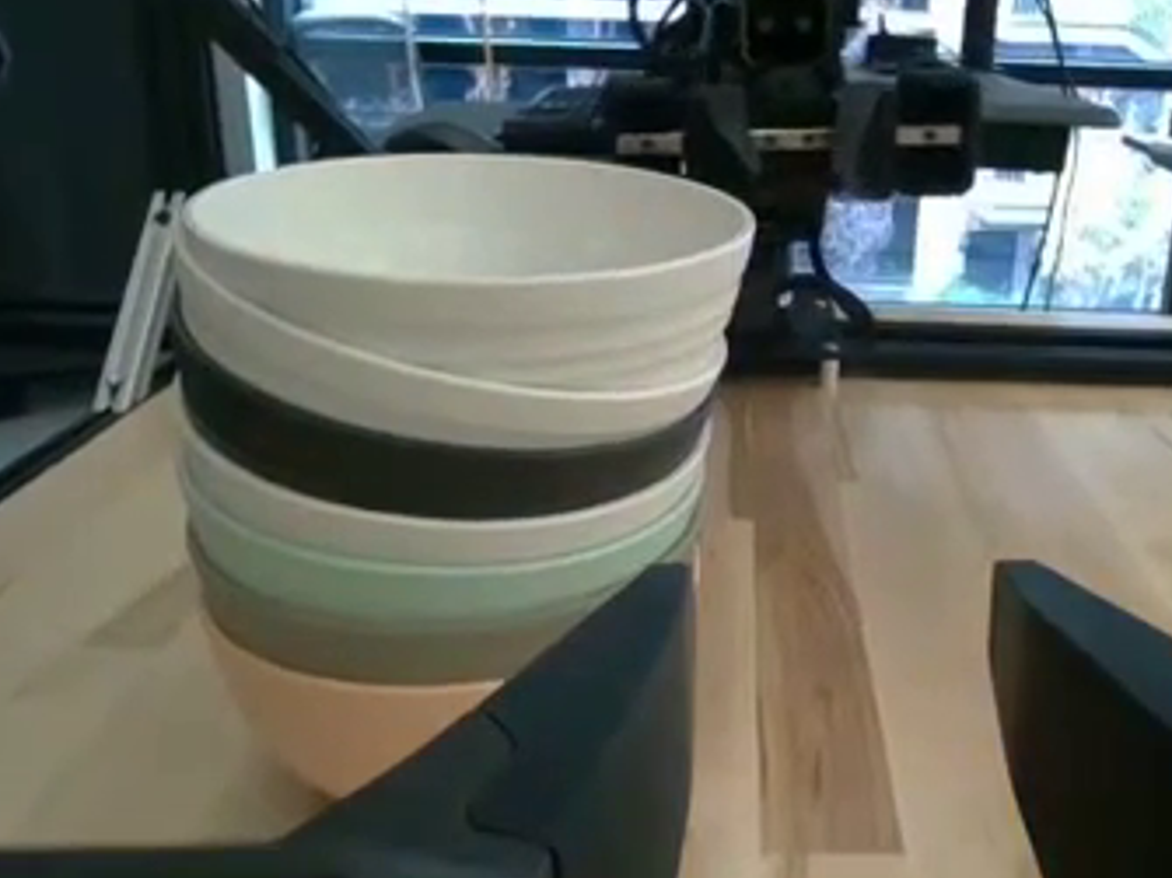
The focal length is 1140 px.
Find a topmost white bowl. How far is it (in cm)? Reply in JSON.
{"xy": [599, 295], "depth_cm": 25.7}
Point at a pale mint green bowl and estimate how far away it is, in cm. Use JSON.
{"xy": [372, 589], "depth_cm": 27.8}
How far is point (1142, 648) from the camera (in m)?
0.09
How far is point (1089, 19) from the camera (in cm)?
356.1
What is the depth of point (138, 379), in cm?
68.1
